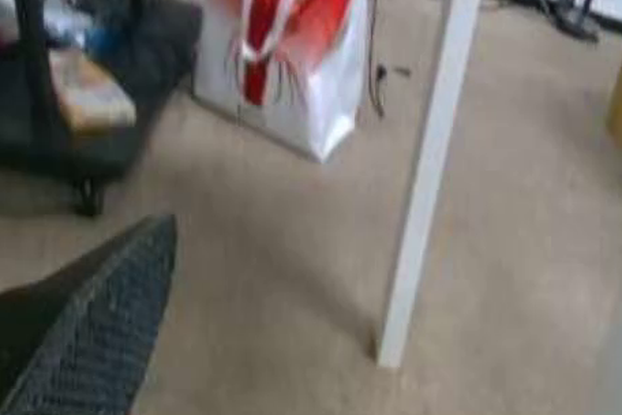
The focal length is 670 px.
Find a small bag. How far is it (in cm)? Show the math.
Position in the image: (280, 58)
Endpoints: (205, 10), (366, 34)
Size in the image = √((366 - 205)² + (34 - 10)²) = 163 px
Physical size ≈ 30.9 cm
Distance = focal length × physical size / size in the image = 670 × 30.9 / 163 = 127.0 cm
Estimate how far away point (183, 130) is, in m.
1.216
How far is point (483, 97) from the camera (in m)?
1.844
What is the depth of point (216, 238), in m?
0.983
